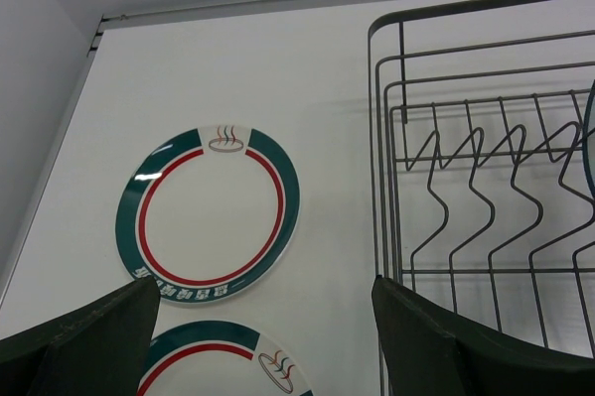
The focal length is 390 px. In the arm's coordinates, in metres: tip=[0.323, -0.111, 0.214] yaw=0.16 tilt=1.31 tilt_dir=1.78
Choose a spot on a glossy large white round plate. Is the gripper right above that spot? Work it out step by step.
Glossy large white round plate: pixel (210, 203)
Where the gripper would land: (314, 360)
Gap right in the picture ≈ -0.102 m
Gap up in the picture ≈ 0.162 m
Picture right, in the arm's axes = (cos(yaw), sin(yaw)) = (cos(0.16), sin(0.16)) = (0.987, 0.159)
Picture up, in the arm's axes = (-sin(yaw), cos(yaw)) = (-0.159, 0.987)
Move = gap right × picture right + gap up × picture up = -0.102 × (0.987, 0.159) + 0.162 × (-0.159, 0.987) = (-0.126, 0.144) m
Goal = tip + move = (0.323, -0.111) + (-0.126, 0.144) = (0.197, 0.033) m
Distance to move = √((-0.126)² + 0.144²) = 0.191 m
Lined up (within 0.02 m)? 0.191 ≥ 0.02, so no
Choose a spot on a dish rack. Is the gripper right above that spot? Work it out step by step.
Dish rack: pixel (483, 203)
Where the gripper would land: (314, 360)
Gap right in the picture ≈ 0.162 m
Gap up in the picture ≈ 0.130 m
Picture right, in the arm's axes = (cos(yaw), sin(yaw)) = (cos(0.16), sin(0.16)) = (0.987, 0.159)
Picture up, in the arm's axes = (-sin(yaw), cos(yaw)) = (-0.159, 0.987)
Move = gap right × picture right + gap up × picture up = 0.162 × (0.987, 0.159) + 0.130 × (-0.159, 0.987) = (0.139, 0.154) m
Goal = tip + move = (0.323, -0.111) + (0.139, 0.154) = (0.462, 0.043) m
Distance to move = √(0.139² + 0.154²) = 0.207 m
Lined up (within 0.02 m)? 0.207 ≥ 0.02, so no
